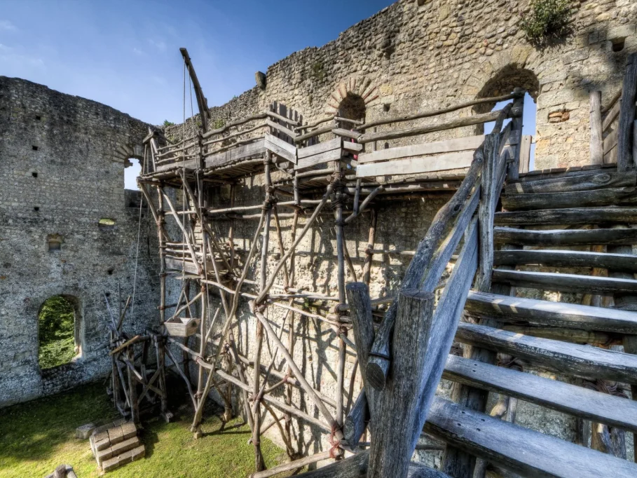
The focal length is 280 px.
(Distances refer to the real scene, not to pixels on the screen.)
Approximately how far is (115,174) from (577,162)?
11648 millimetres

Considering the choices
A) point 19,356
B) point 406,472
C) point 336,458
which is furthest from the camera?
point 19,356

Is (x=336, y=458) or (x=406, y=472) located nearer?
(x=406, y=472)

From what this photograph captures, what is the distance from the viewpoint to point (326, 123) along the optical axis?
688 cm

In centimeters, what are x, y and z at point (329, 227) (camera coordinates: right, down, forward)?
(23, -23, 564)

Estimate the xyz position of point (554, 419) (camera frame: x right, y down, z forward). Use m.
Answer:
(2.88, 2.19, 3.33)

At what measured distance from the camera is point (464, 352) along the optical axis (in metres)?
1.75

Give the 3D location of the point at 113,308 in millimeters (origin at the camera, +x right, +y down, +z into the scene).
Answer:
(-6365, 2147, 9185)

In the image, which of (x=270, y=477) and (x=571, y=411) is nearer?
(x=571, y=411)

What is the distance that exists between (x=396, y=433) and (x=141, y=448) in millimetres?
7128

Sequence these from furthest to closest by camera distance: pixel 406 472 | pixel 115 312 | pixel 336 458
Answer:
pixel 115 312
pixel 336 458
pixel 406 472

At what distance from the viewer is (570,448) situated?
113cm

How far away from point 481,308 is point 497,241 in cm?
99

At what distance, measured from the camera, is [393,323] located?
977 millimetres

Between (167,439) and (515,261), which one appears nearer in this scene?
(515,261)

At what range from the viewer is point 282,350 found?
4.62m

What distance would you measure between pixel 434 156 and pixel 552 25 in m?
3.06

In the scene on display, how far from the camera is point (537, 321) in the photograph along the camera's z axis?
1690 mm

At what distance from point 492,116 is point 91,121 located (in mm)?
10888

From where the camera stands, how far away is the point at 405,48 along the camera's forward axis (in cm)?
547

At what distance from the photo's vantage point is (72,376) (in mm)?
8416

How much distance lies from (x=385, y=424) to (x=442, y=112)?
362cm

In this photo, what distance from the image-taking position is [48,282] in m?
8.18
